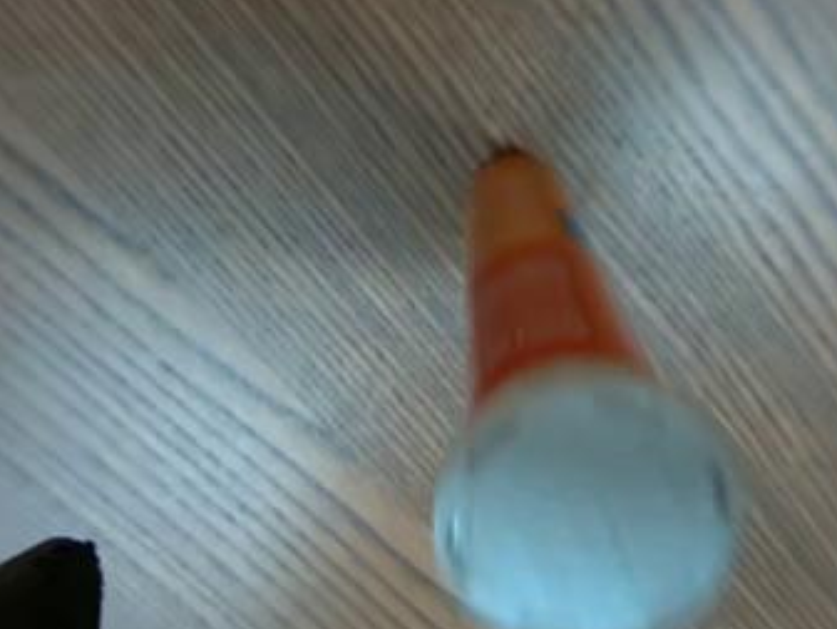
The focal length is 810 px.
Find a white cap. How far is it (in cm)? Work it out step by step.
Position in the image: (587, 495)
Opposite edges: (451, 468), (731, 561)
Apparent size = √((731 - 451)² + (561 - 468)²) = 295 px
Actual size ≈ 3.4 cm
Distance from the camera = focal length × actual size / apparent size = 810 × 3.4 / 295 = 9.3 cm
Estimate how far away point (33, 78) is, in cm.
20.1
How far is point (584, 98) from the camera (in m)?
0.204
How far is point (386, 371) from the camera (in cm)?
23.0
